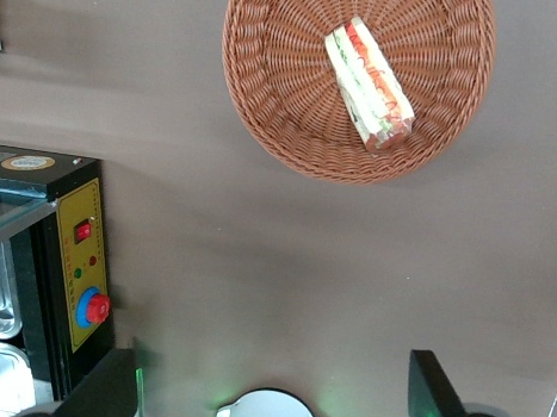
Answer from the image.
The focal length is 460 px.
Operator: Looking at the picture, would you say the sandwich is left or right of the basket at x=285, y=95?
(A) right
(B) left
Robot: A
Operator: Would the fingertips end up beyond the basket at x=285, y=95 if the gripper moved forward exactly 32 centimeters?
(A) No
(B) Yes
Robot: A
